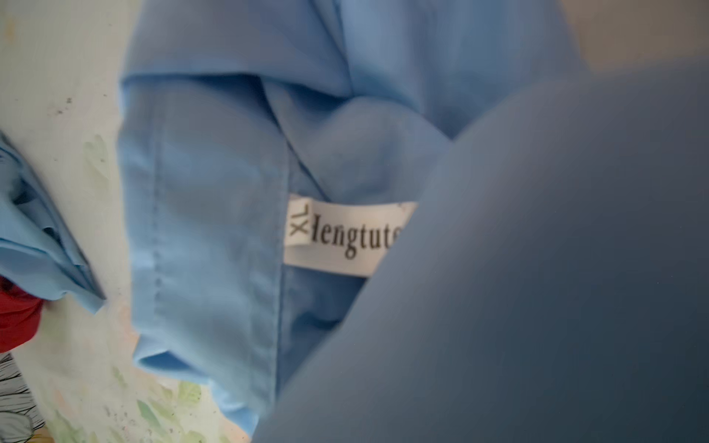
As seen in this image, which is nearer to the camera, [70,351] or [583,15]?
[583,15]

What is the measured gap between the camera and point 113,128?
19.3cm

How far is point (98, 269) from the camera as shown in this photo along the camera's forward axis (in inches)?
10.26

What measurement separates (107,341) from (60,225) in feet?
0.446

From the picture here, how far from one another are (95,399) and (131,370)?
16.8 centimetres

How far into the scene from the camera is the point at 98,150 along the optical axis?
208 millimetres

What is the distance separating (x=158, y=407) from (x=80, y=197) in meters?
0.228

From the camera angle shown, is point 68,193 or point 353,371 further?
point 68,193

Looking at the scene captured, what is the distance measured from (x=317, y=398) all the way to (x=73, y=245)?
0.346 metres

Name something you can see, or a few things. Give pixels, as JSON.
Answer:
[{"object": "white label", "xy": [345, 235]}]

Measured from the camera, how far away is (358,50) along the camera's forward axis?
76 mm

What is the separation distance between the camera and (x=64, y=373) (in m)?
0.395

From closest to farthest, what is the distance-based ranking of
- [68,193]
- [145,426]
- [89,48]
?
1. [89,48]
2. [68,193]
3. [145,426]

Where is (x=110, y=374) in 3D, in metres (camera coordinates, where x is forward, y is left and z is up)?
(0.320, 0.308, -0.171)

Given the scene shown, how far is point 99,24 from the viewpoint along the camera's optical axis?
0.560 ft

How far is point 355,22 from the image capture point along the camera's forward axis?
0.243 feet

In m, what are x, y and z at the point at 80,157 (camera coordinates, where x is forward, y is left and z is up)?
(0.221, 0.239, 0.064)

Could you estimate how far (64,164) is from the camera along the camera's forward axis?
0.769 feet
